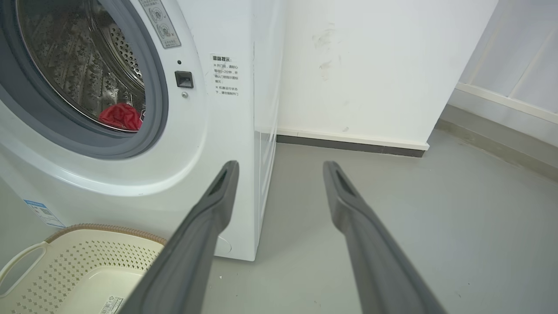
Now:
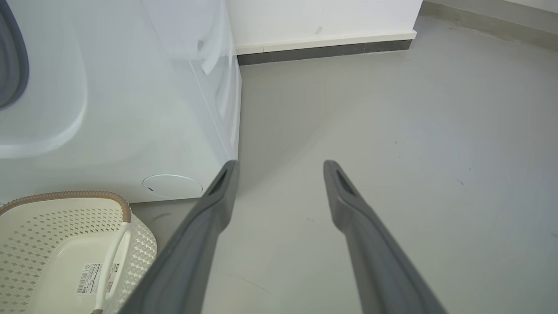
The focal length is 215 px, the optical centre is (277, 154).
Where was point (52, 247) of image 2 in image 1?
[85, 271]
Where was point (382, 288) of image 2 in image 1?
on the gripper
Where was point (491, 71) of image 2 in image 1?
[496, 190]
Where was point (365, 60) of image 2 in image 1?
[383, 159]
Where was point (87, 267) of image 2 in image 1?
[111, 298]
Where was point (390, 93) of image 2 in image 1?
[402, 194]
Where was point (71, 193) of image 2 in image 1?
[129, 229]
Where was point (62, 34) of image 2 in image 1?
[192, 134]
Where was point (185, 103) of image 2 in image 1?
[250, 188]
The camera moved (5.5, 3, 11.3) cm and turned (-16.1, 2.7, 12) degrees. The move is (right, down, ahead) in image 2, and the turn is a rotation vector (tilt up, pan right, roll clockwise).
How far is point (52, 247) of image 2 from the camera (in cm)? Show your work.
Match in image 1: (85, 271)
Lens distortion: too large to triangulate
Estimated depth ≈ 45.1 cm
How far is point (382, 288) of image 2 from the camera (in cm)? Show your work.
Match in image 1: it moves with the camera, so can't triangulate
Estimated depth ≈ 5.8 cm
